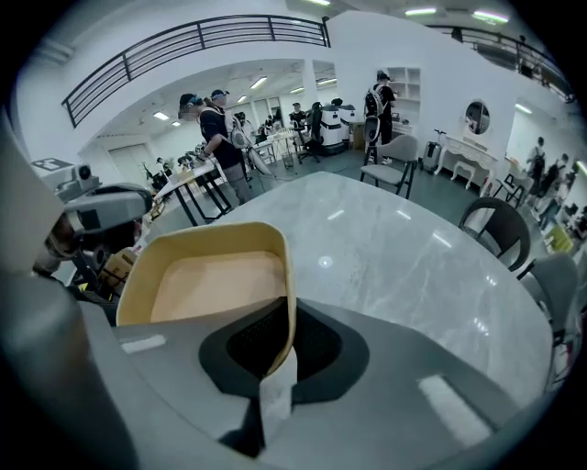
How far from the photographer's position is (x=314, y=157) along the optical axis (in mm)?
2645

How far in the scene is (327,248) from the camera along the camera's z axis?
309mm

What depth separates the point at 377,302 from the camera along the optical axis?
0.205 metres

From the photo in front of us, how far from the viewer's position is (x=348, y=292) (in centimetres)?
23.1

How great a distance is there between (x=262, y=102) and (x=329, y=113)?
139.68 inches

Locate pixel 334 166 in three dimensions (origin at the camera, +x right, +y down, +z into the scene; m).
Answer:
(0.777, -1.149, 2.299)

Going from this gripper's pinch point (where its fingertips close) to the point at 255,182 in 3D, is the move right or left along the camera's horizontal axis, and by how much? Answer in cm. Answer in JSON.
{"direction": "left", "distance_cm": 66.6}

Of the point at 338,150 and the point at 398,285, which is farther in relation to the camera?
the point at 338,150

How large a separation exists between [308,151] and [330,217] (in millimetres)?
2859

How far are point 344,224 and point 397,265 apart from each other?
16.2cm

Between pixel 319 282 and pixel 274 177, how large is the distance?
2.437 metres

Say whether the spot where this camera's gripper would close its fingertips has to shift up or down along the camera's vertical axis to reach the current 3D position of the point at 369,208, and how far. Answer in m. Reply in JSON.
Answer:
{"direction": "up", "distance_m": 0.117}

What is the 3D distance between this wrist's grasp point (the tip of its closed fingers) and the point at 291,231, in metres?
0.266

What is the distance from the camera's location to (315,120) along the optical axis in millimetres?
2164

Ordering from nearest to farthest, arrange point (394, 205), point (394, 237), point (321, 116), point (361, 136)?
point (394, 237), point (394, 205), point (321, 116), point (361, 136)

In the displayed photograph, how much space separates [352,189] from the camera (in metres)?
0.457

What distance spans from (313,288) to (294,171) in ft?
8.232

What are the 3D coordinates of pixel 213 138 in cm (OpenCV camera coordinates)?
(-65.3, -77.7, 94.7)

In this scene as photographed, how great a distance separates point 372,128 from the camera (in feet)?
5.746

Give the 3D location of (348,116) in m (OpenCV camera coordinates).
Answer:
(1.285, -2.580, 2.465)

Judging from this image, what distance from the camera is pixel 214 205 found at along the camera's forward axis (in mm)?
2170

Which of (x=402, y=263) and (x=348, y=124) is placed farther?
(x=348, y=124)

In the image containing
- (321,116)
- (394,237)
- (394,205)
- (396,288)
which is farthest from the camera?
(321,116)

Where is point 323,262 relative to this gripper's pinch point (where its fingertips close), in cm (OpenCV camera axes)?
(7.6, 1.4, 18.0)

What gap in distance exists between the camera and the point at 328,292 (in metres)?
0.239

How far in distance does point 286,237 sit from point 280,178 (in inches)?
86.72
